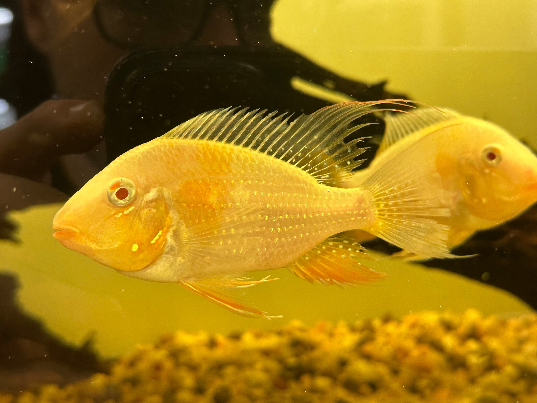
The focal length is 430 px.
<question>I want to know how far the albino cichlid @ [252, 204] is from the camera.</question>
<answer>The albino cichlid @ [252, 204] sits about 128 millimeters away.</answer>
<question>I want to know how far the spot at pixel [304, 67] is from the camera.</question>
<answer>The spot at pixel [304, 67] sits about 150 millimeters away.</answer>
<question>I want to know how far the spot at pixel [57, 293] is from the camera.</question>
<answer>The spot at pixel [57, 293] sits about 152 millimeters away.</answer>
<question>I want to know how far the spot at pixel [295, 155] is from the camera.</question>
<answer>The spot at pixel [295, 155] sits about 137 millimeters away.</answer>
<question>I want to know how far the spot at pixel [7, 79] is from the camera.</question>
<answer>The spot at pixel [7, 79] sits about 142 millimeters away.</answer>
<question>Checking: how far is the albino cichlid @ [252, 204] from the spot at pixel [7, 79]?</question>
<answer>The distance is about 91 millimeters.</answer>
